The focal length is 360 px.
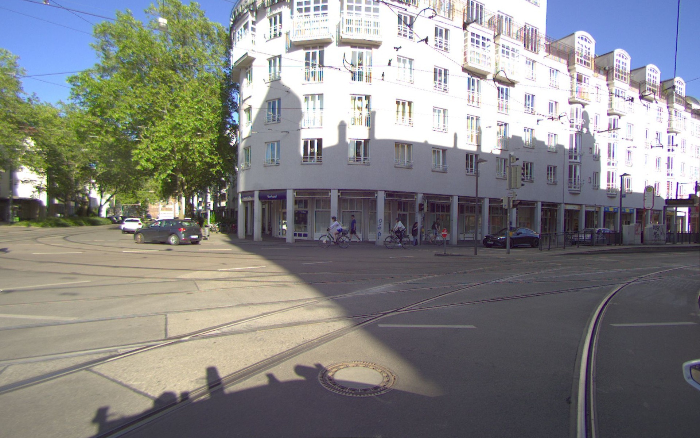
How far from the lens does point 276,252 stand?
42.4 ft

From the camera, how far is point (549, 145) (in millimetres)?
32164

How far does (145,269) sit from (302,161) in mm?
16451

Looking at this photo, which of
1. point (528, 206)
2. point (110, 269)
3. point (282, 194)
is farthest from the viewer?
point (528, 206)

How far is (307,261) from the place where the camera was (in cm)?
1003

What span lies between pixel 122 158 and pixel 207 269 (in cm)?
4121

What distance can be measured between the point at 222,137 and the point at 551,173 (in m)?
31.1

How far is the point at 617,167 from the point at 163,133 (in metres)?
44.5

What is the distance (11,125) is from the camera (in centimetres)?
3435

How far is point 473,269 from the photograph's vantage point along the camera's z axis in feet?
31.6

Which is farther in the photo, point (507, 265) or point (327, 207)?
point (327, 207)

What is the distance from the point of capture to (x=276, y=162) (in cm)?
2398

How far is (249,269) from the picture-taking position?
26.9 ft

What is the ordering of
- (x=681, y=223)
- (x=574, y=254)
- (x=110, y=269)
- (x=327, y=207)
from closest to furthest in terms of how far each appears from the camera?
(x=110, y=269) < (x=574, y=254) < (x=327, y=207) < (x=681, y=223)

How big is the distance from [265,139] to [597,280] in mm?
21164

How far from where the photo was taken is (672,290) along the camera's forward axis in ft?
23.8

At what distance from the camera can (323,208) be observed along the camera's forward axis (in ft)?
86.0

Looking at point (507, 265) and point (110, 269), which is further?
point (507, 265)

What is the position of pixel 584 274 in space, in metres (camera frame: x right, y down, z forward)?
(6.08, 1.33, 9.40)

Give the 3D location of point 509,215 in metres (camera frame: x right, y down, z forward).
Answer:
(12.91, -0.51, 29.58)

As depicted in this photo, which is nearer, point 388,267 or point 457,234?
point 388,267

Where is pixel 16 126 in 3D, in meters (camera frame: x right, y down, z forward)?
(-36.91, -9.98, 39.40)

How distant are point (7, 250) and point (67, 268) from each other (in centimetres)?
538
